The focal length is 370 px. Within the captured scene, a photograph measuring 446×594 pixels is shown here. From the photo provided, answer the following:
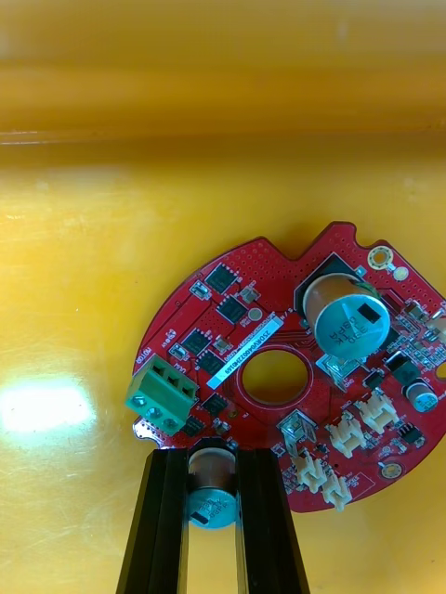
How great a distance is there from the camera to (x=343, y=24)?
80 millimetres

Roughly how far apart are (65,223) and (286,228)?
56 millimetres

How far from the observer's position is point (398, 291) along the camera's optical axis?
0.102 meters

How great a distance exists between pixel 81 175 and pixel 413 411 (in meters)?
0.119

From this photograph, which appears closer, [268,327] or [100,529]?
[268,327]

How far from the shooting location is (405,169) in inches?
3.67

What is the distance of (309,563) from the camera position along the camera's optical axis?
0.154m

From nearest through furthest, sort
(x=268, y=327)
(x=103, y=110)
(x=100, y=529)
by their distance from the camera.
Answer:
(x=103, y=110)
(x=268, y=327)
(x=100, y=529)

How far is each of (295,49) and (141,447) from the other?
12.1cm

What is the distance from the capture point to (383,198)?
9.6 centimetres

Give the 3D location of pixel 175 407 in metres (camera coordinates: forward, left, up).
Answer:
(0.101, 0.011, -0.033)

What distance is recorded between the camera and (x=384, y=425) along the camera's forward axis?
0.112 metres

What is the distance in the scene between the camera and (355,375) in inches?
4.35

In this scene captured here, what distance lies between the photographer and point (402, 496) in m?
0.142

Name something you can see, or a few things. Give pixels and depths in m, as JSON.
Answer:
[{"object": "round red circuit board", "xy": [279, 371], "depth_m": 0.110}]

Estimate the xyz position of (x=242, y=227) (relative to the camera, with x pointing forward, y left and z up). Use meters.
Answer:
(0.095, -0.007, 0.016)

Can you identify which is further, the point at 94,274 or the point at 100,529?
the point at 100,529

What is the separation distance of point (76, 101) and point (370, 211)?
0.077 meters
